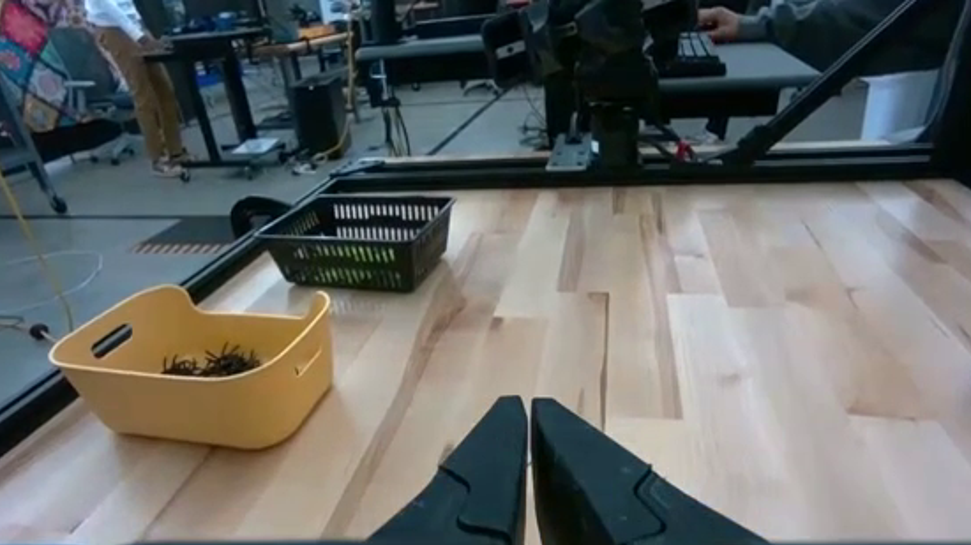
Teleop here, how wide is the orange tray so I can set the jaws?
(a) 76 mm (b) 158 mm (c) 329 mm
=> b
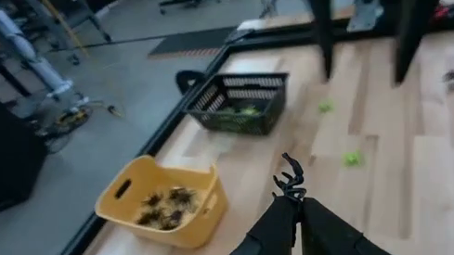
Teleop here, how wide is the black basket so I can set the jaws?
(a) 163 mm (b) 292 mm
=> a
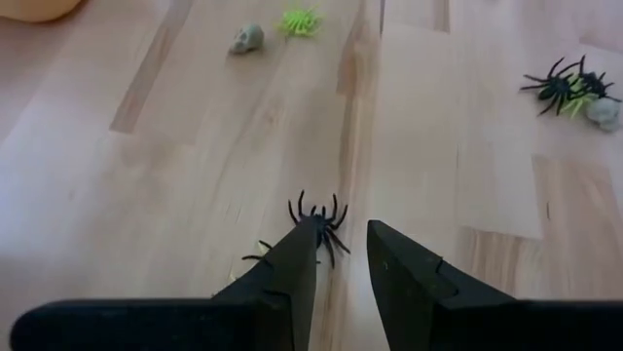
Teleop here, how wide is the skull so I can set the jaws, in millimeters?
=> 13 mm
